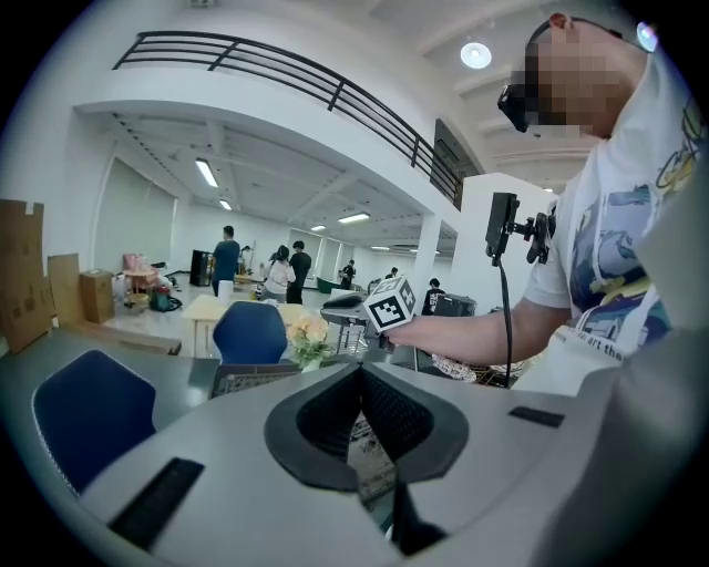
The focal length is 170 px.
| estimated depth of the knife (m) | no knife visible |
| flowers position in the image | (x=308, y=337) |
